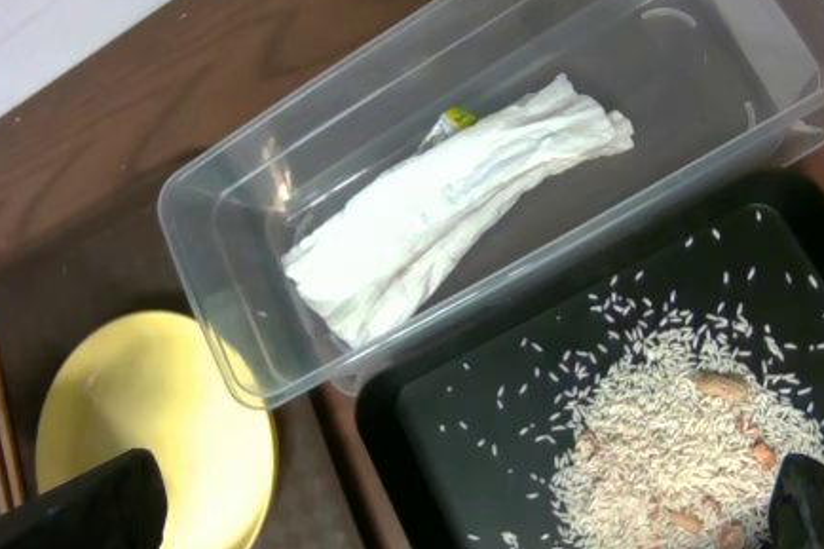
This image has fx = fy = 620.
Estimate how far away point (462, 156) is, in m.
0.337
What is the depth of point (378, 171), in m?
0.372
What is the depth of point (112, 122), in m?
0.456
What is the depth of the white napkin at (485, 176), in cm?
34.8
